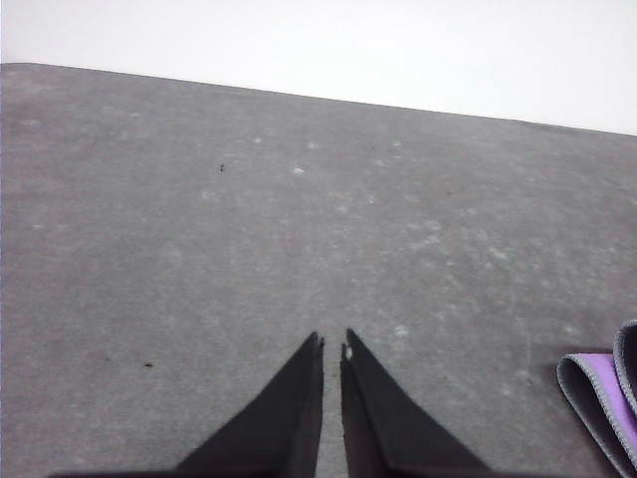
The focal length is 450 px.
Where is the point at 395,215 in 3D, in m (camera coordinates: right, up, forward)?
(0.061, 0.022, 0.430)

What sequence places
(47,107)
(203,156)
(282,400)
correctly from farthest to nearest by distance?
(47,107)
(203,156)
(282,400)

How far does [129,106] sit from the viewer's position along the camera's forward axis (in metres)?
0.57

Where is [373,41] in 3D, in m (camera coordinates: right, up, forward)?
(0.063, 0.292, 0.673)

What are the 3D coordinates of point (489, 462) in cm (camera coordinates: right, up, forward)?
(7.9, -11.3, 22.8)

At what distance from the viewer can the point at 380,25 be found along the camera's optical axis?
0.66 meters

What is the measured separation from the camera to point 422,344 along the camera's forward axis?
0.958ft

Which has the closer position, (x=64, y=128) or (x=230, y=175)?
(x=230, y=175)

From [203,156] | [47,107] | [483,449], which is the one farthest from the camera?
[47,107]

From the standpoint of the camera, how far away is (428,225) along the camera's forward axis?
42.2 cm

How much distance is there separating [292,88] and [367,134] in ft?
0.57

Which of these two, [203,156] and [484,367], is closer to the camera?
[484,367]

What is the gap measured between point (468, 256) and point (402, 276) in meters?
0.07

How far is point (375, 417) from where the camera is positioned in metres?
0.08

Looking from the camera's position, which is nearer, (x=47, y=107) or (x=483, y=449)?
(x=483, y=449)

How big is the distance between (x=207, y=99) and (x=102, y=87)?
0.14 meters

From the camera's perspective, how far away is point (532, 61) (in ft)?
2.30

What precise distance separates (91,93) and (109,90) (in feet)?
0.09

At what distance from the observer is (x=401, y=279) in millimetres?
347

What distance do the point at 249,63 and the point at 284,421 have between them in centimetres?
67.6

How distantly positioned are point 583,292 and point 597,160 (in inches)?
14.33

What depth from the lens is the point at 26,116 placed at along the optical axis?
19.74 inches

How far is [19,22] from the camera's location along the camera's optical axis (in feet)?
2.07
